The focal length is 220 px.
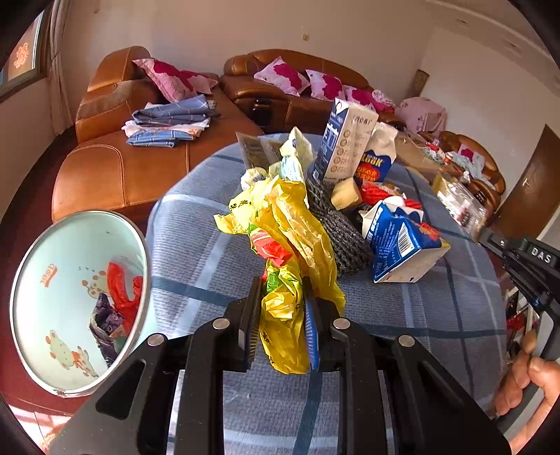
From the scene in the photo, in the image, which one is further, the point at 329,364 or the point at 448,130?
the point at 448,130

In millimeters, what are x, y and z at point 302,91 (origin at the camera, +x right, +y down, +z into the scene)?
(238, -1466, 1951)

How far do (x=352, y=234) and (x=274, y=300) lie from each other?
133 mm

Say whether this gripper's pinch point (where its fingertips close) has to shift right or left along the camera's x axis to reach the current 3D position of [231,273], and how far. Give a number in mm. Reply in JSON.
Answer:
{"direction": "left", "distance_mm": 42}

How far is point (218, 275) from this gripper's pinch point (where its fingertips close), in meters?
0.068

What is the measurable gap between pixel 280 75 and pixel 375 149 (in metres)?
1.959

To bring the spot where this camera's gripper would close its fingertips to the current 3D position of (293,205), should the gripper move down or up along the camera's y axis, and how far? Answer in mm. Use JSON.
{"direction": "up", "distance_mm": 47}

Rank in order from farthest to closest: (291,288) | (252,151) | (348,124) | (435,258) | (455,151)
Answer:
(455,151) > (252,151) > (348,124) > (435,258) > (291,288)

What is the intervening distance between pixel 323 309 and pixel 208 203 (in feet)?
0.598

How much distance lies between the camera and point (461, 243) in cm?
31.0

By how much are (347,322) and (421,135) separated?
323.8 centimetres

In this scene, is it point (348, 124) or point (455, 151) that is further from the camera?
point (455, 151)

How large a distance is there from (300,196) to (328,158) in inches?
7.76

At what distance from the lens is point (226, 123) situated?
2.966 feet

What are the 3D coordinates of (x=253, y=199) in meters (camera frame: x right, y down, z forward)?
(-0.015, -0.017, 0.123)

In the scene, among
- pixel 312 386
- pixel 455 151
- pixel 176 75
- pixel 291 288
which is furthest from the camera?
pixel 455 151

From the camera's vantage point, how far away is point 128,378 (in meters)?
0.043

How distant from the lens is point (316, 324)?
0.256ft

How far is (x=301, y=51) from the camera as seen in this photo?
1982 millimetres

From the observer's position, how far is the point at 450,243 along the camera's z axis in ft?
0.993

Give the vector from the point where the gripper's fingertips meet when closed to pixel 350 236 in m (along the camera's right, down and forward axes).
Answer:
(0.068, -0.029, 0.072)

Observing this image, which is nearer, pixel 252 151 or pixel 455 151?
pixel 252 151

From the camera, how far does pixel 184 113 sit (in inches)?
30.94

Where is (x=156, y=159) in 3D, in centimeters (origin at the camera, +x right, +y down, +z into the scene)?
(-46.0, -26.3, 67.5)

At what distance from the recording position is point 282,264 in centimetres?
10.2

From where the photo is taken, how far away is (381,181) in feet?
1.127

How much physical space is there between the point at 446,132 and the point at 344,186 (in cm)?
380.4
